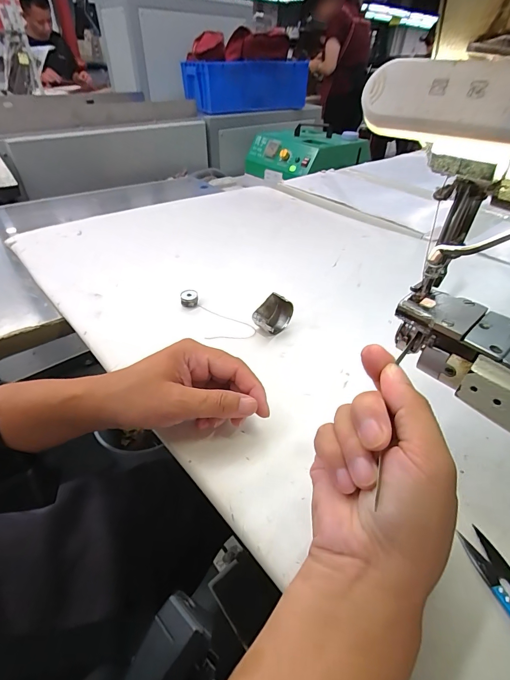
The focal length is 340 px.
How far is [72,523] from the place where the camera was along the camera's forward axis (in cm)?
38.9

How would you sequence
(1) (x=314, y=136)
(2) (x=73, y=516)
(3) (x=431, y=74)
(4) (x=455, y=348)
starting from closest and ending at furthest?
1. (3) (x=431, y=74)
2. (4) (x=455, y=348)
3. (2) (x=73, y=516)
4. (1) (x=314, y=136)

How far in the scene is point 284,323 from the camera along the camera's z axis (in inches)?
16.43

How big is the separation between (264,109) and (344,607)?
173.0 centimetres

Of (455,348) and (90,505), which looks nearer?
(455,348)

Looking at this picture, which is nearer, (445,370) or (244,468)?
(445,370)

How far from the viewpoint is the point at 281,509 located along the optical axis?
257mm

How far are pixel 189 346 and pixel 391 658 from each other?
0.735ft

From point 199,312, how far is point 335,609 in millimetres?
344

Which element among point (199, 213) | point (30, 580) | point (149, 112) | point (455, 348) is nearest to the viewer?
point (455, 348)

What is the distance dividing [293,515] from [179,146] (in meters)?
1.314

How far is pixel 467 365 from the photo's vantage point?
0.665 ft

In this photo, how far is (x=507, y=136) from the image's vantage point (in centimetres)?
12.5

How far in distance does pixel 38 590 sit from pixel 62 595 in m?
0.022

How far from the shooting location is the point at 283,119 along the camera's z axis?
1485mm

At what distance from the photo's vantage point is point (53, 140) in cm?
102.1

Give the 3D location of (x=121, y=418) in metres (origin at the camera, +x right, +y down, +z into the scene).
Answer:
(-0.103, 0.061, 0.264)

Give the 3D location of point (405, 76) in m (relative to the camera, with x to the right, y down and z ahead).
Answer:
(0.060, -0.106, 0.137)

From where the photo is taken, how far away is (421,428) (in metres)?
0.183

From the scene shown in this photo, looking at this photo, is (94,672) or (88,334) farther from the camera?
(88,334)

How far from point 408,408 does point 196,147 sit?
1347mm

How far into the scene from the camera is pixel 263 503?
0.259 metres

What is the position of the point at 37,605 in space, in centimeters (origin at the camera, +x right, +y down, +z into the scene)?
(-19.5, 23.8, 30.8)
